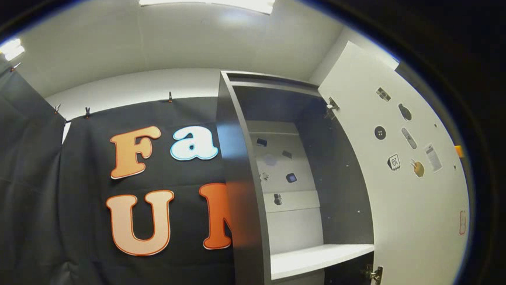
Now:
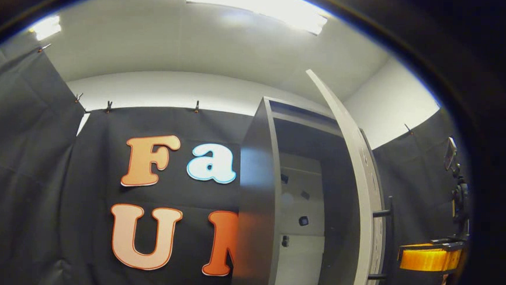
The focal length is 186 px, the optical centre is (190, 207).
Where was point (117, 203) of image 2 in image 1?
[110, 197]
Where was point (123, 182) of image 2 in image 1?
[113, 175]
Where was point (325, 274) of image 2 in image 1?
[328, 226]
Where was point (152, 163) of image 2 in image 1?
[137, 154]
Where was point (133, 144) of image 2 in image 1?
[116, 140]
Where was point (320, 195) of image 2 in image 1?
[302, 152]
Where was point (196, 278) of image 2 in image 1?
[199, 254]
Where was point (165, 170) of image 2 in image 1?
[150, 157]
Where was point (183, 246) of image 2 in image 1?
[180, 224]
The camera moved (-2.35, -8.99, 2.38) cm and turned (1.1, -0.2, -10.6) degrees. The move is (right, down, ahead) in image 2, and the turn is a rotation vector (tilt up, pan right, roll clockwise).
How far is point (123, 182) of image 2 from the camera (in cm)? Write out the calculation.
Match in image 1: (113, 175)
Lens distortion: too large to triangulate
Depth ~ 80.6 cm
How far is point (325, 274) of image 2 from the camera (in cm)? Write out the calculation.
Match in image 1: (328, 226)
Lens distortion: too large to triangulate
Depth ~ 52.2 cm
